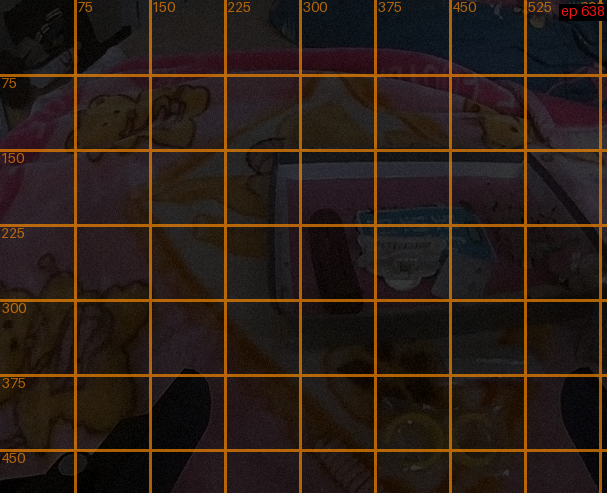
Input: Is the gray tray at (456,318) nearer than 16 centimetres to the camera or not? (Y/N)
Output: N
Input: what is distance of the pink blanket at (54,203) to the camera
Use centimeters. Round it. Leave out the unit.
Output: 44
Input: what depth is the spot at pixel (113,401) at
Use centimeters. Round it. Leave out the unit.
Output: 26
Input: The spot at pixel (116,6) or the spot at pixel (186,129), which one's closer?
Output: spot at pixel (186,129)
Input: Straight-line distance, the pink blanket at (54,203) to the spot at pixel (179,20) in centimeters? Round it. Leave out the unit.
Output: 100
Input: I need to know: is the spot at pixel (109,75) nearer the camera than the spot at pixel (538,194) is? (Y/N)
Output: N
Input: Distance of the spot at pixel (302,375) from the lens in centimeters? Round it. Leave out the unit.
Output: 29
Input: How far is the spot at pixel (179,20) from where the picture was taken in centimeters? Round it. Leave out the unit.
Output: 119
